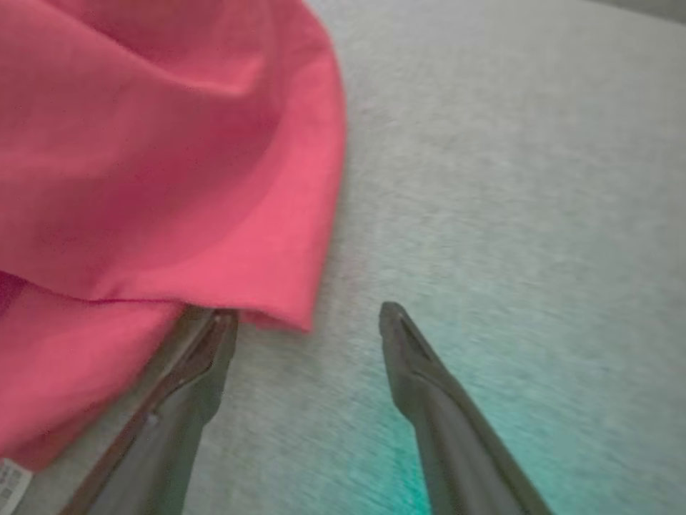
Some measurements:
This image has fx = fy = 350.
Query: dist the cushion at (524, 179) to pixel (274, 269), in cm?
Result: 11.0cm
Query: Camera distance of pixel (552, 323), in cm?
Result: 12.3cm
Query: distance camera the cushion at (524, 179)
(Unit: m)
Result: 0.154m
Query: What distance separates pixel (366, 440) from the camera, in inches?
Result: 4.0in
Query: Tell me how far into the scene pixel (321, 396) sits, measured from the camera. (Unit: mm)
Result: 108mm
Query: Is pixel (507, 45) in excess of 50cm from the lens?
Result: no
